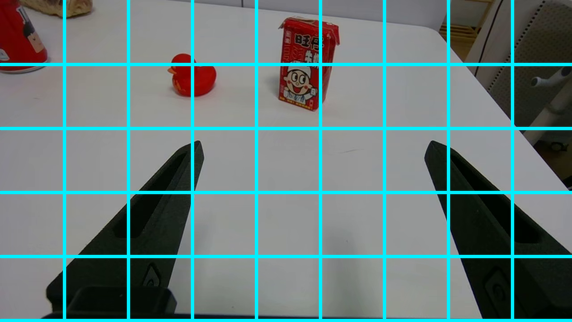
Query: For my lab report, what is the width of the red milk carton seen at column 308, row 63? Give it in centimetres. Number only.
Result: 5.6
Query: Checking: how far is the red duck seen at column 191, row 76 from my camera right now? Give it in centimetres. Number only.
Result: 32.7
